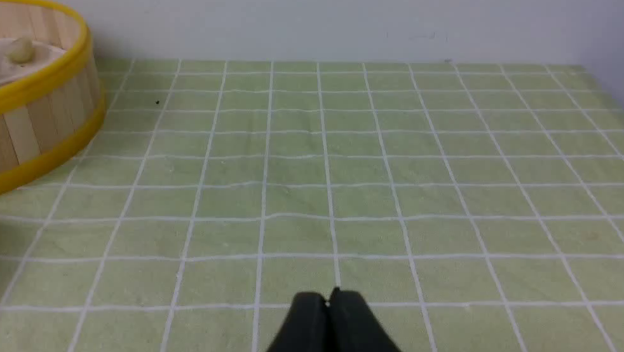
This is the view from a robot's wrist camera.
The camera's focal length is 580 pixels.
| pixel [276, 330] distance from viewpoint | 31.1 cm |
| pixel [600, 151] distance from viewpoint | 46.9 cm |
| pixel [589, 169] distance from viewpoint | 44.6 cm |
